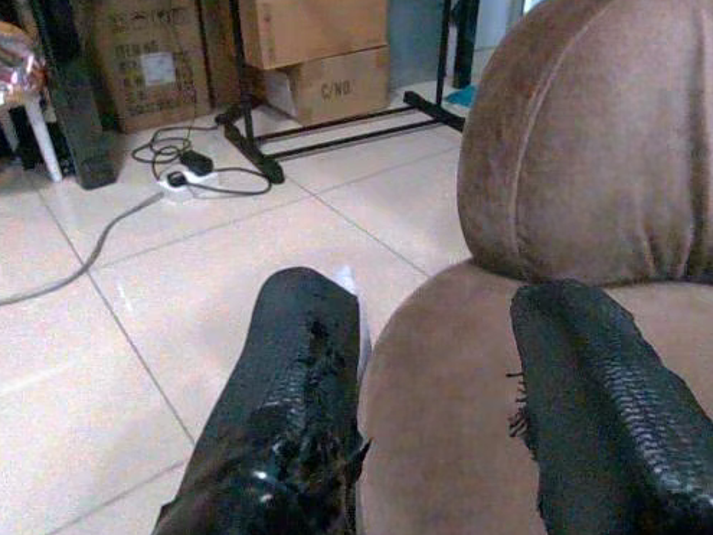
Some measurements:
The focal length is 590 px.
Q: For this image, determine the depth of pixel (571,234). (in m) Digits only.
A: 0.520
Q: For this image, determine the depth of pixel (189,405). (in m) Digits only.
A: 0.908
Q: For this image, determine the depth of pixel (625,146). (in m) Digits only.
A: 0.495
